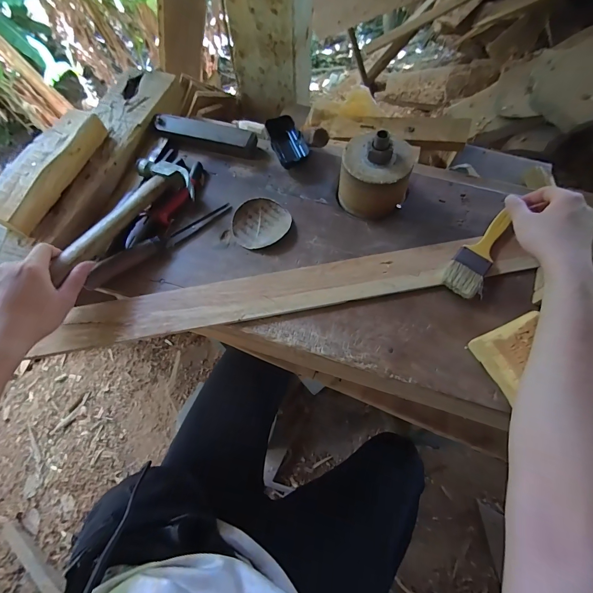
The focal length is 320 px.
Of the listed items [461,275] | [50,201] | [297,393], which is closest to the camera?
[461,275]

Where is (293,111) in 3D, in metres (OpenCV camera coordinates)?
(-0.008, -0.458, 0.786)

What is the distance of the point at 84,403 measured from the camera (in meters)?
1.17

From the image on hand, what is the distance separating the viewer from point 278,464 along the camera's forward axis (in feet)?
3.30

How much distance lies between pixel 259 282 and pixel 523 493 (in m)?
0.36

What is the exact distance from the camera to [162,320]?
0.42 metres

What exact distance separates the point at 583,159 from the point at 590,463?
1.80m

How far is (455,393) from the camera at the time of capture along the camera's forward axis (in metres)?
0.38

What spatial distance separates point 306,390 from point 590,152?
1656mm

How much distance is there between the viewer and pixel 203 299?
439 millimetres

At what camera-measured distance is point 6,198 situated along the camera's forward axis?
1.425 feet

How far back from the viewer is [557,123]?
1.23 m

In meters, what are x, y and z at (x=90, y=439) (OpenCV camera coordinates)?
(-0.715, 0.497, 1.100)

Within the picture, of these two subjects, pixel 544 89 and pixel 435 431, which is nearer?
pixel 435 431

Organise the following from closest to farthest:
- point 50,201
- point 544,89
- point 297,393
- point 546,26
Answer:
point 50,201
point 297,393
point 544,89
point 546,26

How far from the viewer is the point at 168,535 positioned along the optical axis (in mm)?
409

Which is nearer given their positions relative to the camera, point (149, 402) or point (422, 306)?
point (422, 306)

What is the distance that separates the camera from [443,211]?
1.611 feet

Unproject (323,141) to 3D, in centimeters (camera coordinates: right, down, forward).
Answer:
(4.0, -23.4, 47.9)

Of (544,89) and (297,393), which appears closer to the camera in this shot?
(297,393)

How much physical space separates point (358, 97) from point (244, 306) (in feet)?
1.71

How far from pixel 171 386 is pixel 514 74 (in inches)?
73.69

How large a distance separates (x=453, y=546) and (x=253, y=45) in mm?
1381
